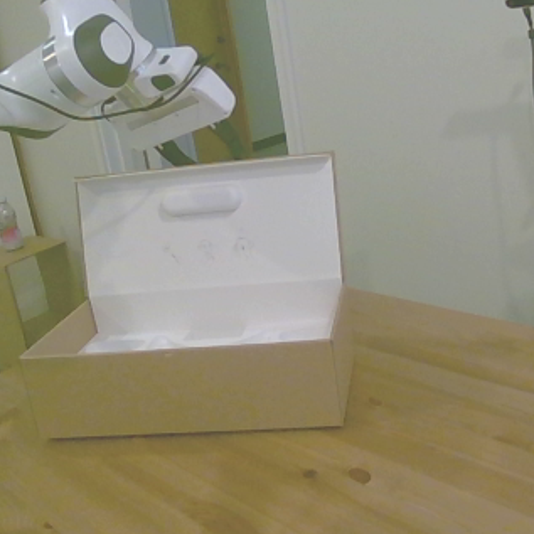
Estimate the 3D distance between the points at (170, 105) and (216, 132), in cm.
7.4
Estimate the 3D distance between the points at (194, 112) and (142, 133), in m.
0.108
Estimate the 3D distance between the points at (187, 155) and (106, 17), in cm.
26.9
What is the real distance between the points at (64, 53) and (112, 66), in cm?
5.3
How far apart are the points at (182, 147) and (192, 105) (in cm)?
12.0
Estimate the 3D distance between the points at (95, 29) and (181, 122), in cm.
19.9
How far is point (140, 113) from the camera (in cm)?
95.5
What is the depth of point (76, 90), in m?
0.787
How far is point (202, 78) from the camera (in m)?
0.894
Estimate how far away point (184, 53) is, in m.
0.898
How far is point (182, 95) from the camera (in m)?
0.910
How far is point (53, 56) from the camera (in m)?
0.777
